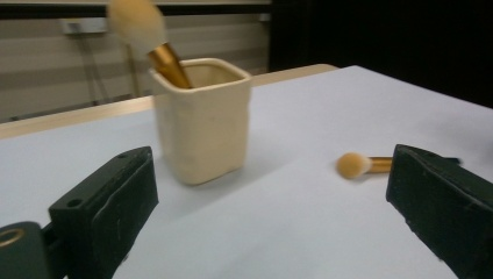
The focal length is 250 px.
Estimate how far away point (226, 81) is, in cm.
27.7
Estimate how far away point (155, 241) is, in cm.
21.0
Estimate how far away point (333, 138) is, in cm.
36.3
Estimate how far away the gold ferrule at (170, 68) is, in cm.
23.8
